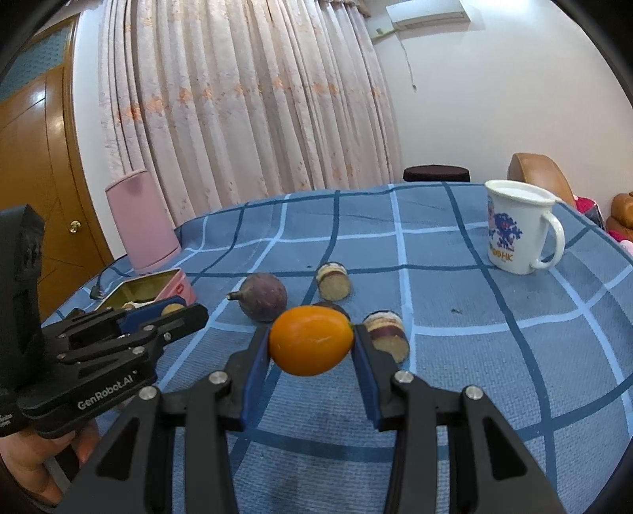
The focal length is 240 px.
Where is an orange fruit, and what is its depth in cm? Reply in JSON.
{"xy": [311, 338], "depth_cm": 10.1}
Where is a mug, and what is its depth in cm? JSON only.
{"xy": [515, 252], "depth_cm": 19.8}
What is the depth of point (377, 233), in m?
0.364
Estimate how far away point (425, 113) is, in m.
1.836
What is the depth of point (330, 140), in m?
1.618
